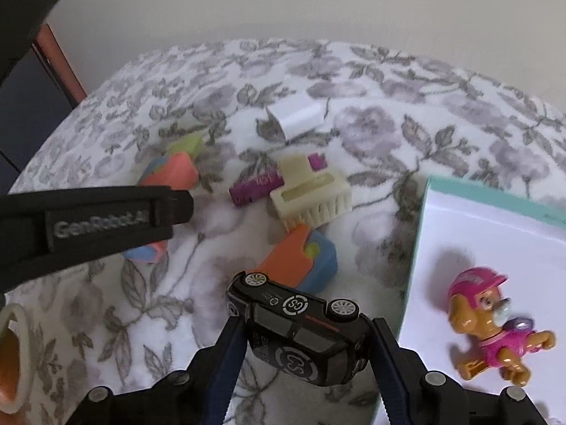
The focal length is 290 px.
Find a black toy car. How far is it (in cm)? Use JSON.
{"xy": [299, 332], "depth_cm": 10.1}
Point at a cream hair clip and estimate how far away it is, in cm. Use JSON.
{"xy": [312, 197], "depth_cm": 18.6}
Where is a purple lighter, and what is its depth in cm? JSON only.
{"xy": [254, 188], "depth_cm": 22.4}
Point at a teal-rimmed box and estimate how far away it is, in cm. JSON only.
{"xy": [415, 255], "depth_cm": 15.5}
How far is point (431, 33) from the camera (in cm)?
28.0
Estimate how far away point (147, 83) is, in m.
0.418
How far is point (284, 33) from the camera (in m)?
0.390
